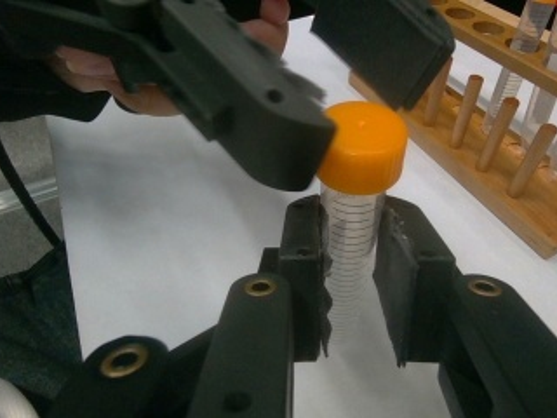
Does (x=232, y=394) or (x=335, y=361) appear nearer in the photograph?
(x=232, y=394)

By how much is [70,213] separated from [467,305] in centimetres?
29.0

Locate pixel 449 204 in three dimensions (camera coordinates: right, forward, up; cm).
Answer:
(12.4, 26.3, 0.3)

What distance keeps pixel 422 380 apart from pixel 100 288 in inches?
7.68

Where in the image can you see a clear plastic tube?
(348, 253)

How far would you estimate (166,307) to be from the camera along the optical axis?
0.755ft

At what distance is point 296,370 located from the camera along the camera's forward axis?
0.651 ft

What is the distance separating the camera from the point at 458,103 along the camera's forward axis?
319 mm

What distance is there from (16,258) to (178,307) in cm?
104.8

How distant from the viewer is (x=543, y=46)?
0.791 ft

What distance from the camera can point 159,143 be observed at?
333 millimetres

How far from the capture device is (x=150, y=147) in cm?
33.0

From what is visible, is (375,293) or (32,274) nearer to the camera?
(375,293)

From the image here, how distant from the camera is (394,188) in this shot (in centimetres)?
27.8

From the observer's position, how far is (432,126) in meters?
0.299

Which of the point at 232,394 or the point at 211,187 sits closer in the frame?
the point at 232,394

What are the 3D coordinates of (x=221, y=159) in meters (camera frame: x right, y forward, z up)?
(-0.045, 0.315, 0.040)

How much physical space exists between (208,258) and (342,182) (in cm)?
19.5
